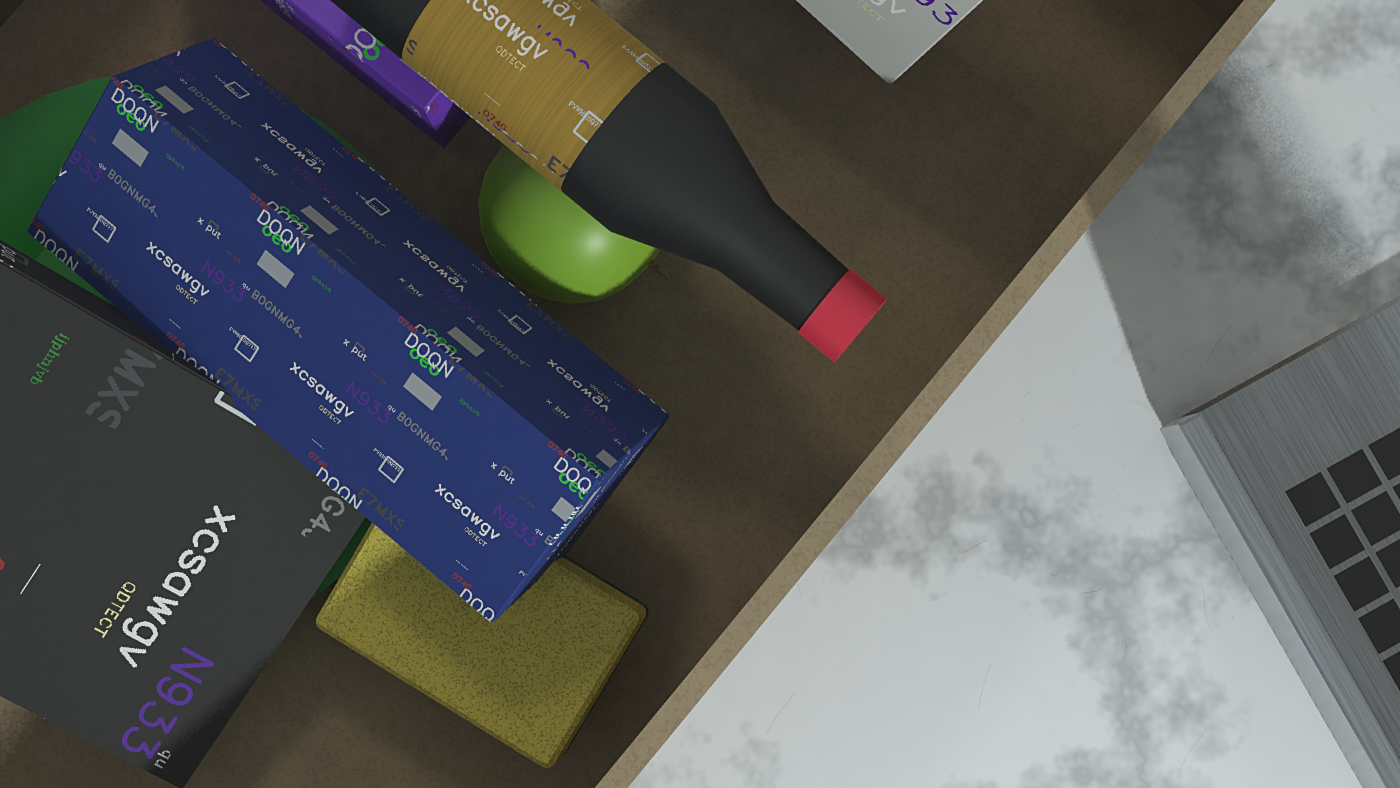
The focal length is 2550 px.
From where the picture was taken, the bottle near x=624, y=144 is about 894 millimeters away.
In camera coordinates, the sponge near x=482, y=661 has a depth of 963 millimeters.
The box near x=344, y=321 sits 907 millimeters from the camera.
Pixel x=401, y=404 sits 910 millimeters from the camera.
